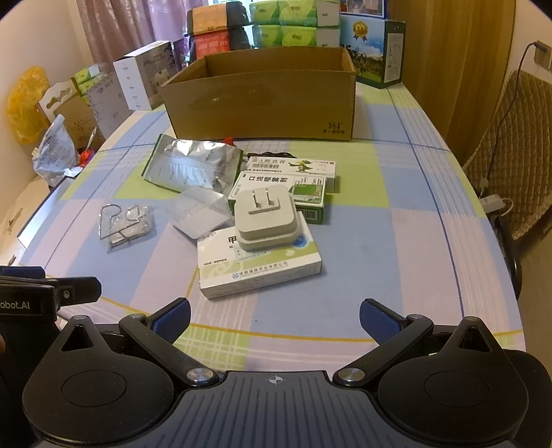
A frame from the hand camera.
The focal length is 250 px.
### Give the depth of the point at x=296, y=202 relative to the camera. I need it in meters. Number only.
0.296

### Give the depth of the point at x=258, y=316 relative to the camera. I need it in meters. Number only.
0.254

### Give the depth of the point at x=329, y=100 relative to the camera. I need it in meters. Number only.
0.367

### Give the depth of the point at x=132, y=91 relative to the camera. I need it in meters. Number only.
0.589

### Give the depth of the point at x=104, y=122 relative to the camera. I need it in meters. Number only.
1.050

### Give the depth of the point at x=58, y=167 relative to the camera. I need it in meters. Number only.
0.902

